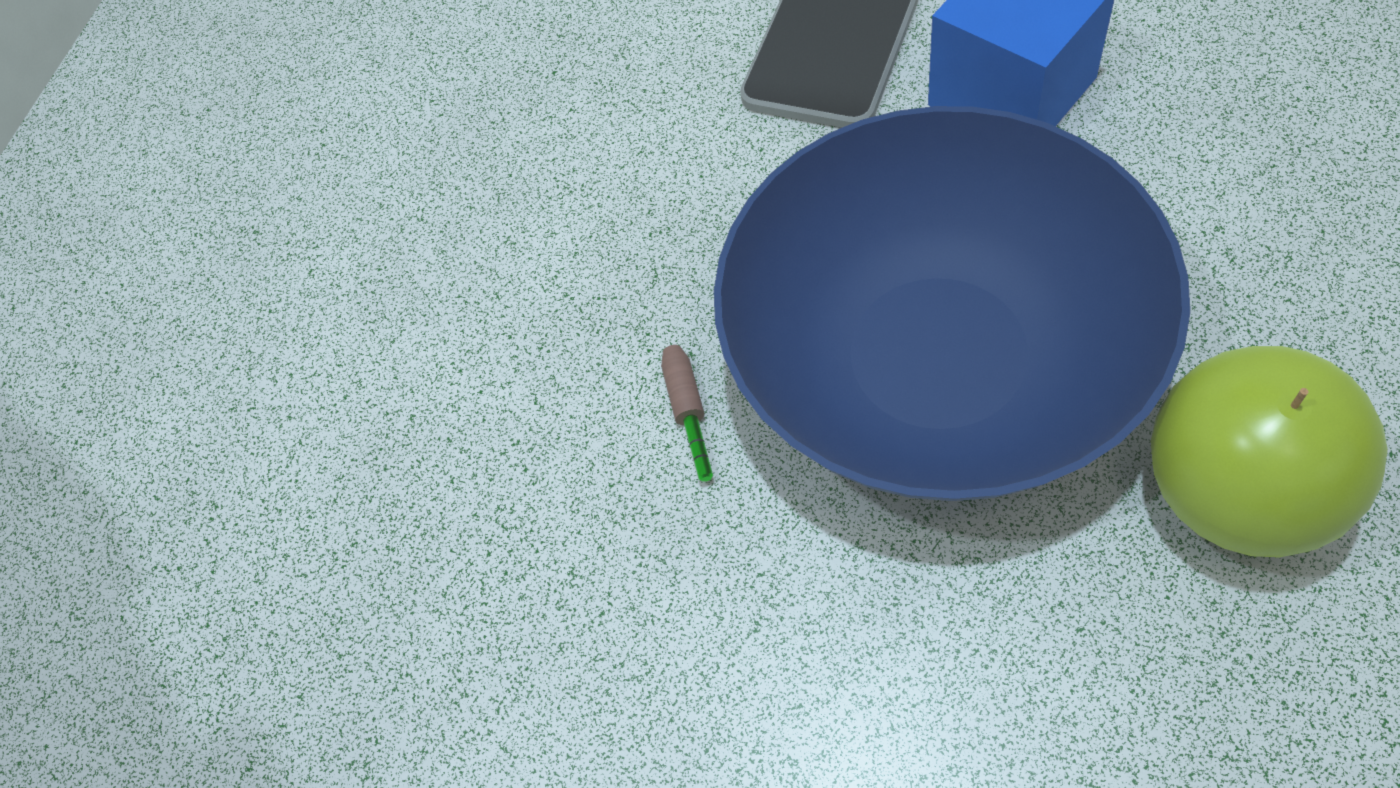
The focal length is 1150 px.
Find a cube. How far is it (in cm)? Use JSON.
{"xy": [1016, 54], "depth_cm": 49.1}
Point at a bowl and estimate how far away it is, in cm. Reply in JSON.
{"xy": [951, 302], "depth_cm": 50.0}
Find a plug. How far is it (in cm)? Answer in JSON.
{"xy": [686, 404], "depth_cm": 48.4}
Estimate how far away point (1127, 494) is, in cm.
45.2
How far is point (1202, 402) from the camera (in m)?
0.40
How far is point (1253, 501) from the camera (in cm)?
38.6
